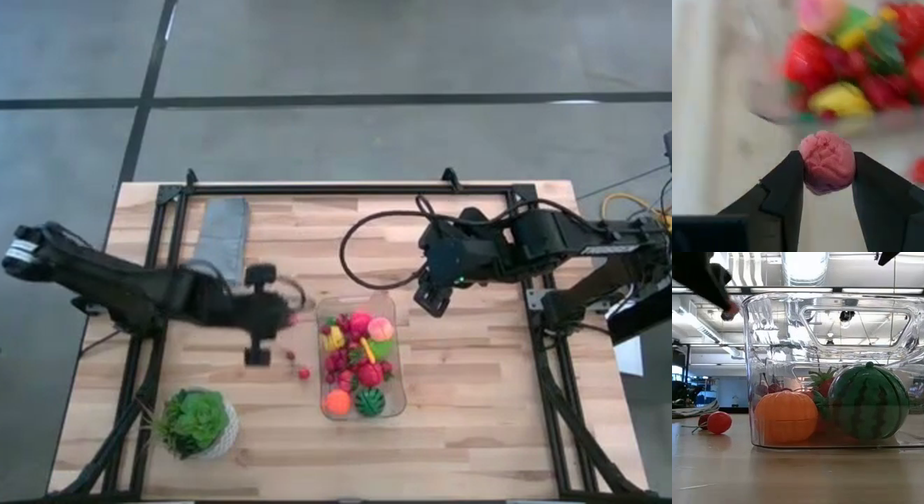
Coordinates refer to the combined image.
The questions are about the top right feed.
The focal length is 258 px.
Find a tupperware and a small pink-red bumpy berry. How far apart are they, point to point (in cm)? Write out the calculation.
Tupperware: at (785, 108), depth ≈ 30.8 cm
Small pink-red bumpy berry: at (826, 161), depth ≈ 9.6 cm
Gap across the image ≈ 4.1 cm
Depth gap = 30.8 − 9.6 = 21.2 cm
Distance = √(gap across the image² + depth gap²) = √(4.1² + 21.2²) = 21.6 cm
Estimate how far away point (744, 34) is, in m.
0.359
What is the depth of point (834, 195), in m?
0.264
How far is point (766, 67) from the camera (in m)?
0.333
